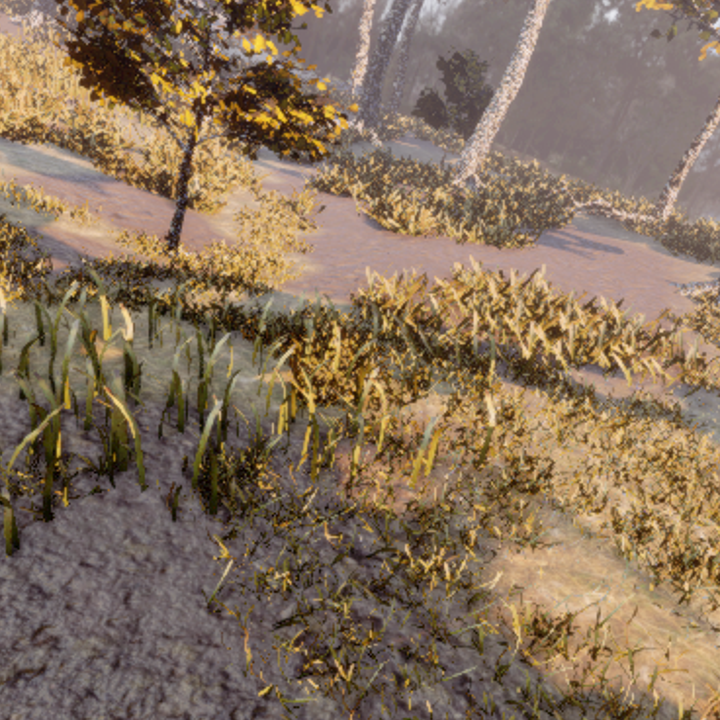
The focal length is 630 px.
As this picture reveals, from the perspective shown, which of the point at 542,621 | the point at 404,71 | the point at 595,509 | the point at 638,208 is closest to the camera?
the point at 542,621

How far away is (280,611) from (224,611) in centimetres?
48

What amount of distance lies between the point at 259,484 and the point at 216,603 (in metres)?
1.82

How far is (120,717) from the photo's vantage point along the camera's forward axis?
13.3ft

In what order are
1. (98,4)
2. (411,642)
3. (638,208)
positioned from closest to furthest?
(411,642) < (98,4) < (638,208)

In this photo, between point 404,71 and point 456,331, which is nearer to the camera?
point 456,331

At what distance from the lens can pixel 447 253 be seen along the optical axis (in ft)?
67.6

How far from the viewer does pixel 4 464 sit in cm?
655

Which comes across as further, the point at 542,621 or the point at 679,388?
the point at 679,388

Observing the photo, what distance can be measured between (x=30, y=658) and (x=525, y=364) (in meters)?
9.04

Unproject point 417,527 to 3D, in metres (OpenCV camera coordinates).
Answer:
(0.65, 1.88, 6.71)

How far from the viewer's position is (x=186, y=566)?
556 cm

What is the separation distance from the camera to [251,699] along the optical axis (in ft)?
14.2

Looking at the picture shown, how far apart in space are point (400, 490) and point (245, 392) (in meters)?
2.95

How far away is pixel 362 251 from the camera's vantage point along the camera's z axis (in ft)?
64.7

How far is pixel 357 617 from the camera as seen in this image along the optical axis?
5.27 m

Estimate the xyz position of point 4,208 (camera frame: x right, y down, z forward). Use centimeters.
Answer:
(-774, -314, 1496)

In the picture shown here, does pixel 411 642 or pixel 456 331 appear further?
pixel 456 331

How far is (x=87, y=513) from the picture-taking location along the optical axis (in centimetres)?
604

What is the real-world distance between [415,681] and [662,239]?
31.0 metres

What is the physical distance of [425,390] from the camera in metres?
10.0

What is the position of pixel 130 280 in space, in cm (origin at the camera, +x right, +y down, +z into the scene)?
(-449, -142, 1304)

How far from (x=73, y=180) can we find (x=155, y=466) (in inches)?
572
